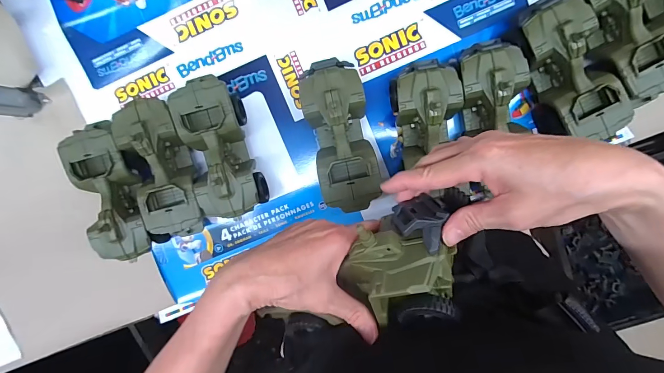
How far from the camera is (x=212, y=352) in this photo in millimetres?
251

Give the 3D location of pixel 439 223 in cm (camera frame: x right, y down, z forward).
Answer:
(7.9, 2.7, 24.8)

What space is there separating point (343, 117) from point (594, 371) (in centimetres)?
32.4

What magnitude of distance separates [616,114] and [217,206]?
19.96 inches

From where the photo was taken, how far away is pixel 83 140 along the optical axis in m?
0.436

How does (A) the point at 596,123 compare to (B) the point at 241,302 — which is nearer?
(B) the point at 241,302

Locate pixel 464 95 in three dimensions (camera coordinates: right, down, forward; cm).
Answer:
(16.1, -11.1, 41.2)

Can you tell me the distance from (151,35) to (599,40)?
60.2cm

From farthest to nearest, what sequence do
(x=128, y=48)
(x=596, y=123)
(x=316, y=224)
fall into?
(x=128, y=48) → (x=596, y=123) → (x=316, y=224)

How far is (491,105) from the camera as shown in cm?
41.5

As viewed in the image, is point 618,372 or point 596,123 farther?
point 596,123

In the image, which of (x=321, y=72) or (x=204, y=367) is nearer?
(x=204, y=367)

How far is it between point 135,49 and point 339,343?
1.572ft

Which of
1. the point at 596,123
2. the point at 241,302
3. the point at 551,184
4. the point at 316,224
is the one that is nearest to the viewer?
the point at 551,184

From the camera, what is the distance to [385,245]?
255 millimetres

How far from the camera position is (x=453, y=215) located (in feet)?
0.803

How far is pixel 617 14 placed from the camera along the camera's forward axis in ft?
1.318

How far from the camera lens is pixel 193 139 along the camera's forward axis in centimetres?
43.8

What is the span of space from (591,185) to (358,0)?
0.385 metres

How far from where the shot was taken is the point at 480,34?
456 mm

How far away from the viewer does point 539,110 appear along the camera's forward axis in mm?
457

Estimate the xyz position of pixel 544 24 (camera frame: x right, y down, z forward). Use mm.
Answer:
(249, -190, 395)

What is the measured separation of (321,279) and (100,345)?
0.743 m
